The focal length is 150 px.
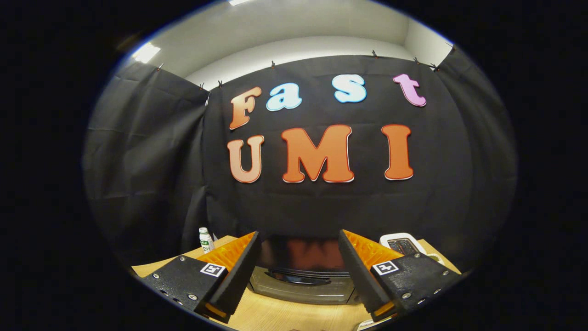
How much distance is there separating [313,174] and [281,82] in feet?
2.288

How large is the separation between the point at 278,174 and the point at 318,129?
1.062ft

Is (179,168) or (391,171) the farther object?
(179,168)

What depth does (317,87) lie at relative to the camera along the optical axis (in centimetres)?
72.2

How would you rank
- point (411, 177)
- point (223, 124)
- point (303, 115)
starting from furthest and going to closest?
point (223, 124)
point (303, 115)
point (411, 177)

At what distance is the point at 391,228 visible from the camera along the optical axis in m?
0.556

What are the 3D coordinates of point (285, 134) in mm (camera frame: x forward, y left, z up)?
(753, 68, 222)

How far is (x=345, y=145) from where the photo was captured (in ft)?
2.144

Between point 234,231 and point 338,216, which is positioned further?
point 234,231

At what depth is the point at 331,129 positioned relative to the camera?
26.67 inches

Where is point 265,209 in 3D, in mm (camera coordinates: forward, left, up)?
(771, 177, -232)

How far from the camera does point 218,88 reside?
1.022 m

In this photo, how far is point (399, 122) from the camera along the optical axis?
57.5 cm

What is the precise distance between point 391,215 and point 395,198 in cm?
9.2

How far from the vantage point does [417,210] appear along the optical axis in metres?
0.523

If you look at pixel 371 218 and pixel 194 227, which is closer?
pixel 371 218

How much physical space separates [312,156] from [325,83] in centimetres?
50.0

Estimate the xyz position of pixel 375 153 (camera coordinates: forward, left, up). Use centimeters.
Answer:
(61.0, -34.2, 9.1)

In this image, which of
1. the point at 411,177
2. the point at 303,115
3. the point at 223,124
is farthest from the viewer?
the point at 223,124

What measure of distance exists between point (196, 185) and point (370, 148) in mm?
1107

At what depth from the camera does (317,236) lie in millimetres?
663

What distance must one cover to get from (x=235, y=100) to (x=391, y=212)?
124.2cm

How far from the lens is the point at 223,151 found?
898 mm
